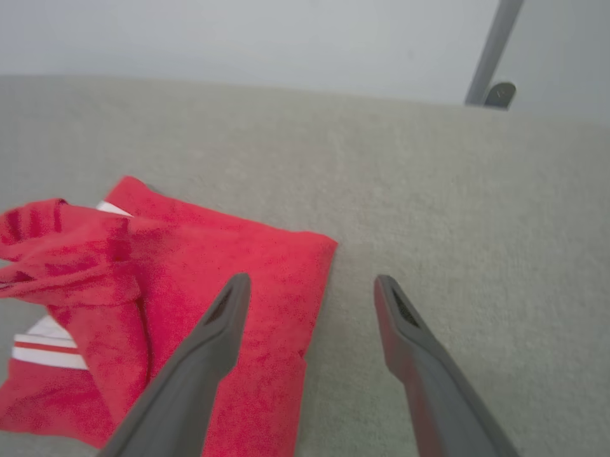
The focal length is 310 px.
Please report the distance between the lens and the spot at pixel (548,409).
A: 10.6 cm B: 51.1 cm C: 17.9 cm D: 30.3 cm
C: 17.9 cm

What's the depth to the spot at pixel (142,80)?
A: 42.1 cm B: 61.4 cm
A: 42.1 cm

distance camera the spot at pixel (437,37)
A: 138.9 cm B: 239.4 cm C: 80.6 cm D: 46.8 cm
D: 46.8 cm

Give me the range from the camera to the spot at pixel (169,235).
A: 23.0 cm B: 14.6 cm
A: 23.0 cm

Depth to the spot at pixel (321,171), please.
A: 46.2 cm B: 29.0 cm C: 18.2 cm D: 73.6 cm
B: 29.0 cm

So is the spot at pixel (18,432) further from the camera than 40 cm, would you say?
A: No B: Yes
A: No

Is the spot at pixel (494,157) more than 10 cm from where the picture was taken?
A: Yes B: No
A: Yes

